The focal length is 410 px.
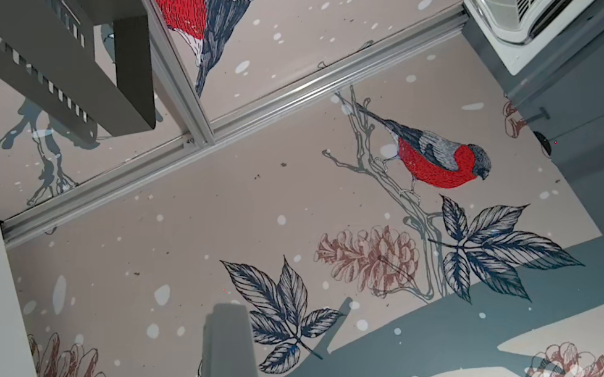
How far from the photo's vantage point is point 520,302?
2.397 ft

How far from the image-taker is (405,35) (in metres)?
0.83

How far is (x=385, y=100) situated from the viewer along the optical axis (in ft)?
2.69

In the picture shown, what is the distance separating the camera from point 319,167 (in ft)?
2.58

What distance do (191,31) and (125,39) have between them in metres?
0.17

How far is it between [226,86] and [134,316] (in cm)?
41.8

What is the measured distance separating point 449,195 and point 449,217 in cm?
3.6

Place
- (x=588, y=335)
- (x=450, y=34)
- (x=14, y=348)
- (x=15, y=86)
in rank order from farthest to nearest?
(x=450, y=34) > (x=588, y=335) > (x=14, y=348) > (x=15, y=86)

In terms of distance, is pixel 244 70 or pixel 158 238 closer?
pixel 244 70

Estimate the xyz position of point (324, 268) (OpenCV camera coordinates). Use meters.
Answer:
(0.033, 0.129, 0.740)

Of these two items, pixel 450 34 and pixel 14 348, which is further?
pixel 450 34

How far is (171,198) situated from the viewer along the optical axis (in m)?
0.77

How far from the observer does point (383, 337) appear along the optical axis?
2.346 feet

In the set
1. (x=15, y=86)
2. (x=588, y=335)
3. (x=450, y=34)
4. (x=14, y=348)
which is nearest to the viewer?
(x=15, y=86)

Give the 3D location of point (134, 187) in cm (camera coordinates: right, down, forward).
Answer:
(-32.8, -0.1, 77.0)

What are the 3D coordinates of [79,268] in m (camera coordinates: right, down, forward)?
(-0.426, 0.142, 0.734)

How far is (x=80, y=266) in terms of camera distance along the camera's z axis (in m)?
0.73

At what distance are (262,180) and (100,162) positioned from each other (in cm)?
29.8

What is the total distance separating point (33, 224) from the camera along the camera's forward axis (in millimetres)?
732

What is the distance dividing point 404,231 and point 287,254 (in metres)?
0.20

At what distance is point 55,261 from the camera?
73.5cm

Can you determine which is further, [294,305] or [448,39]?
[448,39]

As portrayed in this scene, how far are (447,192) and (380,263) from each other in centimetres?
16.4
